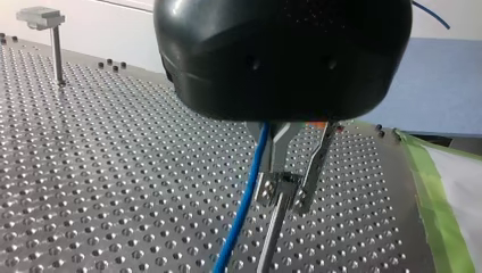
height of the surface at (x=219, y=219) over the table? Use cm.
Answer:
About 0.0 centimetres
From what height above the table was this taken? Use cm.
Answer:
About 22.5 centimetres
